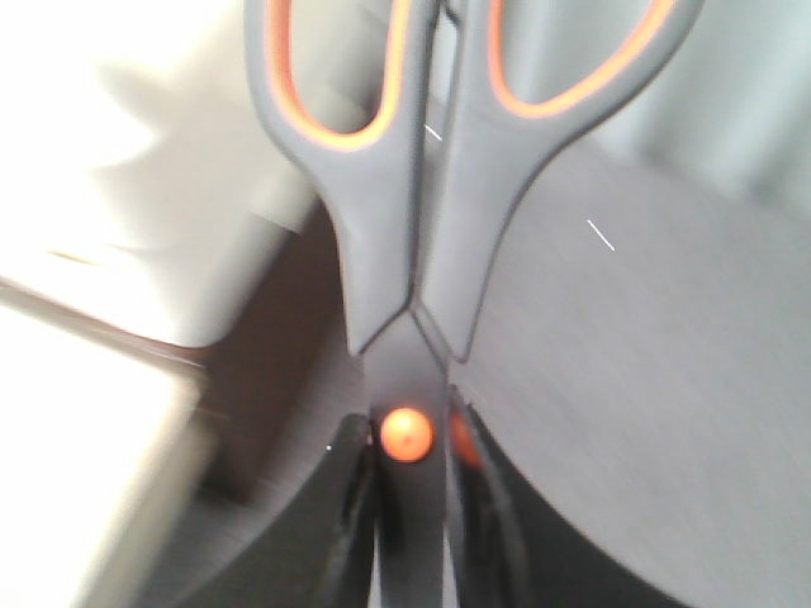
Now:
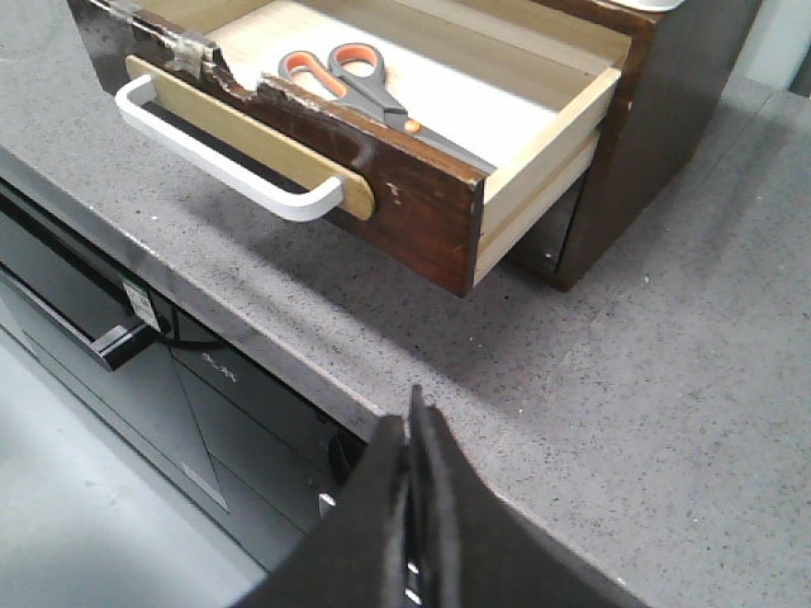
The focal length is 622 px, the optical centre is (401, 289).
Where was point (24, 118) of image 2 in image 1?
out of view
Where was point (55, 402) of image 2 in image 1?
out of view
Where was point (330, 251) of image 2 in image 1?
out of view
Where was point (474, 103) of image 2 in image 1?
[48, 367]
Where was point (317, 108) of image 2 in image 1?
out of view
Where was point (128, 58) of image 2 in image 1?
out of view
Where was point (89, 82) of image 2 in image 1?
out of view
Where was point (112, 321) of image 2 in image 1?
out of view
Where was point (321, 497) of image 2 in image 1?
out of view
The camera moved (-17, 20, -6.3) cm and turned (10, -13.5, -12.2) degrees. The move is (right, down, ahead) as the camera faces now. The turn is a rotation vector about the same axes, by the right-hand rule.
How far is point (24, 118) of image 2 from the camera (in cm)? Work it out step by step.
Same point in image 1: out of view, so can't triangulate
Estimated depth ≈ 61.1 cm
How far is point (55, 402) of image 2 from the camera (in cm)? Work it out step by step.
Same point in image 1: out of view, so can't triangulate
Estimated depth ≈ 143.8 cm
